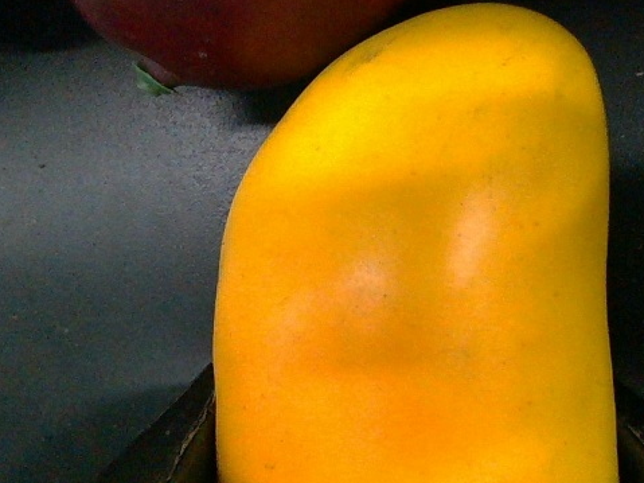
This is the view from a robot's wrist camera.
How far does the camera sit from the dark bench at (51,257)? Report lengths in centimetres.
Close to 12.2 cm.
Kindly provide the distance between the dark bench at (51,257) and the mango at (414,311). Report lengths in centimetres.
Around 9.3 cm.
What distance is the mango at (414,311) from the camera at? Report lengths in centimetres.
The depth is 6.2 cm.
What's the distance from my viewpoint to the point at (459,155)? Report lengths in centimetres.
I'd estimate 6.3 cm.
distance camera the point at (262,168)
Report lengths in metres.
Maybe 0.075 m.
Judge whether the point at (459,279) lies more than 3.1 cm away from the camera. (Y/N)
Y
